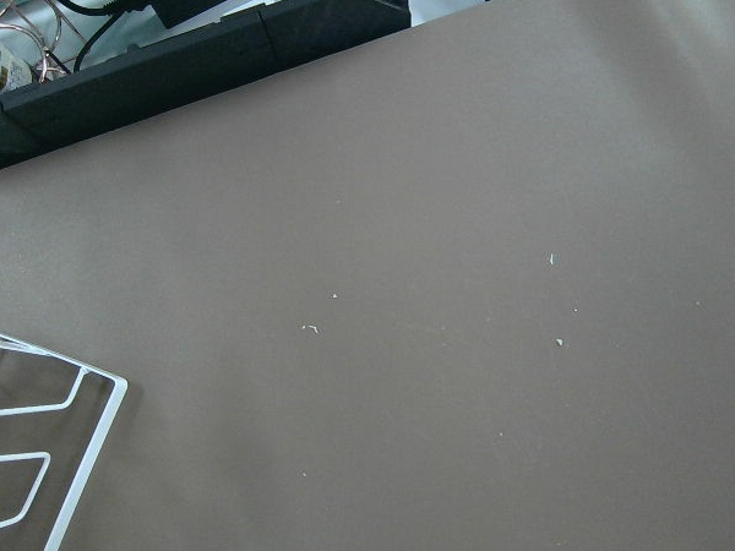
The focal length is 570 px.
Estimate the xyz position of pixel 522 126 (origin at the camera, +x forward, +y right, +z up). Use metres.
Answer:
(0.405, 0.110, 0.106)

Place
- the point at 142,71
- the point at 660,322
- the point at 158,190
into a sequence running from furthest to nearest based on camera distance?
the point at 158,190 → the point at 142,71 → the point at 660,322

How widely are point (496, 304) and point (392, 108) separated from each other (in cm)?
16.1

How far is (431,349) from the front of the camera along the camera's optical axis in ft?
1.22

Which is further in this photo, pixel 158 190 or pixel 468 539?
pixel 158 190

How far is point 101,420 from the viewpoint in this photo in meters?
0.37

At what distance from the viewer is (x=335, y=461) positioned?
0.36 meters

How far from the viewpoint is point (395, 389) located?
0.37 m

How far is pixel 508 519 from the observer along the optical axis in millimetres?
342

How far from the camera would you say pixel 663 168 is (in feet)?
1.28

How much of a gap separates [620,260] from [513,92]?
14.2 centimetres

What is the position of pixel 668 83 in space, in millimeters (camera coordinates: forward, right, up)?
(405, 216, 138)

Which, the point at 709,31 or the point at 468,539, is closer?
the point at 468,539

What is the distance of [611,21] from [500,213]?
17.6cm

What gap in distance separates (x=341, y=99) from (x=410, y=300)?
0.524 ft

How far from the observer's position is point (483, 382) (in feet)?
1.19

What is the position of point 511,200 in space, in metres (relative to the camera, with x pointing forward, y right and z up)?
(0.392, 0.099, 0.052)

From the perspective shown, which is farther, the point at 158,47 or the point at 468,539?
the point at 158,47

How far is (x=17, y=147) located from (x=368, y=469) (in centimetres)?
33.7

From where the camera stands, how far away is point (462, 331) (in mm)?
372

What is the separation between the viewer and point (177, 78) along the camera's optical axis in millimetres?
404

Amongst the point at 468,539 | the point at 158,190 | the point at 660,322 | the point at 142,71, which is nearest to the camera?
the point at 468,539
